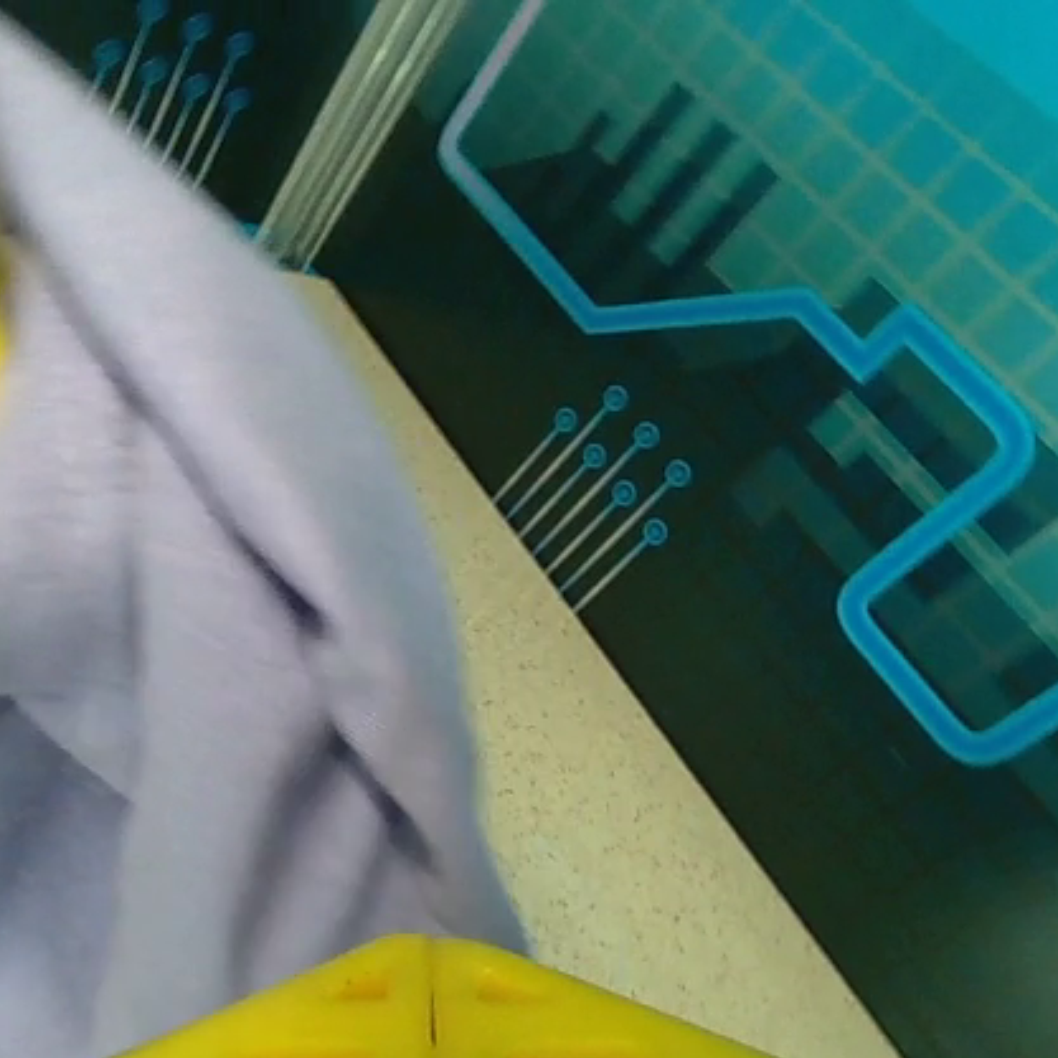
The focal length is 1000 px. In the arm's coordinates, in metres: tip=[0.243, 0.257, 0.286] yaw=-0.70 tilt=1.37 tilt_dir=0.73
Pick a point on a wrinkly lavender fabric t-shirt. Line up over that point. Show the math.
Wrinkly lavender fabric t-shirt: at (199, 627)
Spot straight below the gripper: below the picture
Offset right in the picture ≈ -0.028 m
Offset up in the picture ≈ 0.039 m
Picture right, in the arm's axes = (cos(yaw), sin(yaw)) = (cos(-0.70), sin(-0.70)) = (0.765, -0.644)
Picture up, in the arm's axes = (-sin(yaw), cos(yaw)) = (0.644, 0.765)
Move = offset right × picture right + offset up × picture up = -0.028 × (0.765, -0.644) + 0.039 × (0.644, 0.765) = (0.004, 0.048) m
Goal = tip + move = (0.243, 0.257) + (0.004, 0.048) = (0.247, 0.305) m
Distance to move = √(0.004² + 0.048²) = 0.048 m
Lined up before the move (within 0.02 m)? 0.048 ≥ 0.02, so no
